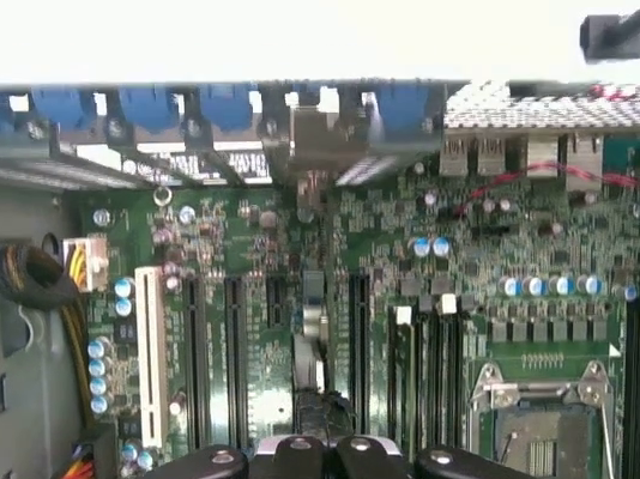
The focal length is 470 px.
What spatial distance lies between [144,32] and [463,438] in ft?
0.77

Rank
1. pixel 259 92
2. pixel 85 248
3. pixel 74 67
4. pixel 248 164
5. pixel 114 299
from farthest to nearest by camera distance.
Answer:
pixel 114 299 → pixel 85 248 → pixel 248 164 → pixel 259 92 → pixel 74 67

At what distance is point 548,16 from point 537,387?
20.4cm

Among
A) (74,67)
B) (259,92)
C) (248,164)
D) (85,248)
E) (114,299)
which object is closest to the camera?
(74,67)

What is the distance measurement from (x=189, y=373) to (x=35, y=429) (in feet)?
0.23

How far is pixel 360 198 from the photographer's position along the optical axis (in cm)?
23.7

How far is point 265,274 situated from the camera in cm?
23.4

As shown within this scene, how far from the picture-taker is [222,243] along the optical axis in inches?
9.14

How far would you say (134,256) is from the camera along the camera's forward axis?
229 mm

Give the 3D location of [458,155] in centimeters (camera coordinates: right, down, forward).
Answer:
(6.4, -3.9, 22.3)

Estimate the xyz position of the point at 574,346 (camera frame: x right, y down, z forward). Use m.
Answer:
(0.131, 0.056, 0.245)

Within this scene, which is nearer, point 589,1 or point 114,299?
point 589,1

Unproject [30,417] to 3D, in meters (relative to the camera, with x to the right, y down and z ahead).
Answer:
(-0.121, 0.075, 0.187)

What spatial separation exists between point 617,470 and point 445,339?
118 mm

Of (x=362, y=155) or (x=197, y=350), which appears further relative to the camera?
(x=197, y=350)

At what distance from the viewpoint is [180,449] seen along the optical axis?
9.07 inches

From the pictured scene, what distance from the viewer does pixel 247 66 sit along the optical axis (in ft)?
0.27

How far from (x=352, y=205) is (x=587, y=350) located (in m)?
0.14

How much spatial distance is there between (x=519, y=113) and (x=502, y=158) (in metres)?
0.05

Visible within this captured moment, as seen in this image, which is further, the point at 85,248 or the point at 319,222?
the point at 319,222

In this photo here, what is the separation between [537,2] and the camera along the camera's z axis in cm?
8.7

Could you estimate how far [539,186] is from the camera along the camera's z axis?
0.794 feet

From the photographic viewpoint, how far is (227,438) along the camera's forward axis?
0.23 meters
